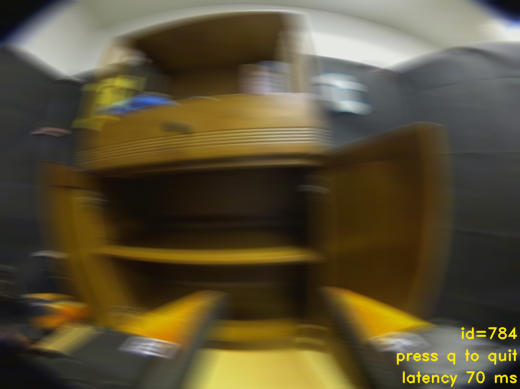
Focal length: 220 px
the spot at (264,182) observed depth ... 32 inches
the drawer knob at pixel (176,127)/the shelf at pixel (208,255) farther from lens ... the shelf
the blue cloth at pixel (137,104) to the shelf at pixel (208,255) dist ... 18 inches
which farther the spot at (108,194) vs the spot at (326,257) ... the spot at (108,194)
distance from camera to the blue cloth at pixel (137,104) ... 18 inches
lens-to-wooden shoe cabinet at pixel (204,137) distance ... 16 inches
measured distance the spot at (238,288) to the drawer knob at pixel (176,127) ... 27 inches
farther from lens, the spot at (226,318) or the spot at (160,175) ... the spot at (160,175)
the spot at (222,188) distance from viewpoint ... 32 inches
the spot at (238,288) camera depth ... 30 inches
